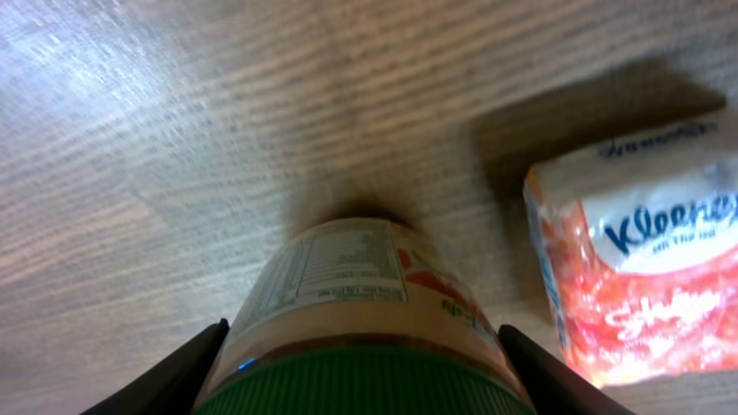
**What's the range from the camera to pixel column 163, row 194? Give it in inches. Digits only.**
4.7

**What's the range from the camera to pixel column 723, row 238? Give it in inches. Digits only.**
3.2

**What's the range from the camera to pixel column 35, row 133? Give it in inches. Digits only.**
4.4

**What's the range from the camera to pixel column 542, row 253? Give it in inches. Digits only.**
3.9

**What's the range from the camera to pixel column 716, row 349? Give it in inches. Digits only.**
4.1

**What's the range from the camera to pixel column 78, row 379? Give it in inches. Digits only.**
6.8

